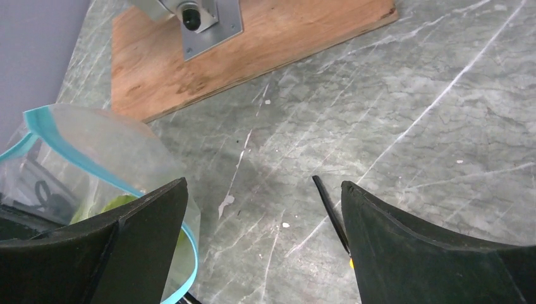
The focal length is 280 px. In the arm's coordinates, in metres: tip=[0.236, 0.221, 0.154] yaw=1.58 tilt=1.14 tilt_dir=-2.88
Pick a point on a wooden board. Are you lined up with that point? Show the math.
Wooden board: at (292, 28)
Where the gripper would land if lowered vertically: (338, 195)
Offset right in the picture ~ -0.037 m
Offset up in the picture ~ 0.188 m
Picture right, in the arm's axes = (cos(yaw), sin(yaw)) = (cos(1.58), sin(1.58)) = (-0.009, 1.000)
Picture up, in the arm's axes = (-sin(yaw), cos(yaw)) = (-1.000, -0.009)
Move = offset right * picture right + offset up * picture up = -0.037 * (-0.009, 1.000) + 0.188 * (-1.000, -0.009) = (-0.188, -0.039) m
Target = tip + move = (0.236, 0.221) + (-0.188, -0.039) = (0.048, 0.182) m
Distance to move = sqrt((-0.188)**2 + (-0.039)**2) = 0.192 m
Lined up (within 0.02 m)? 0.192 >= 0.02, so no
